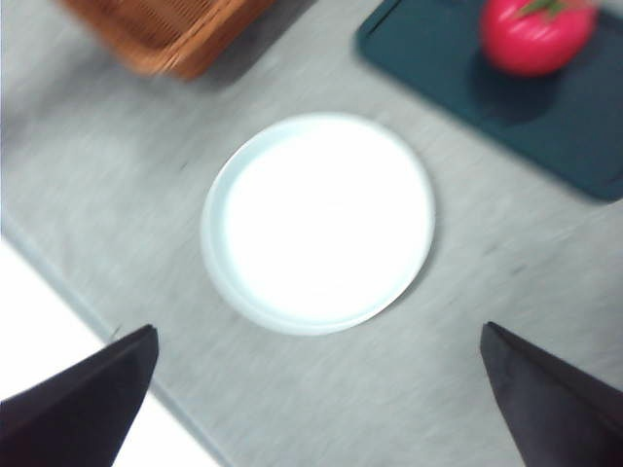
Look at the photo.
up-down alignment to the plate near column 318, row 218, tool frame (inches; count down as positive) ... 2.0
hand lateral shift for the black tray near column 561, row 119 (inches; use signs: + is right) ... 7.7
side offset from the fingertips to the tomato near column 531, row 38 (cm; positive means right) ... 15.4
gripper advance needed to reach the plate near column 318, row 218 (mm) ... 244
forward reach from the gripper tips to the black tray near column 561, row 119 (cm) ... 26.1
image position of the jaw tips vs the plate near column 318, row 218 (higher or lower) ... lower
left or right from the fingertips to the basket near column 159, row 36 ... left
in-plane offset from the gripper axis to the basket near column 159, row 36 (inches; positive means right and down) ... (-6.4, -3.8)
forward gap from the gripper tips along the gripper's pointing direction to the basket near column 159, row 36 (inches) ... 15.2
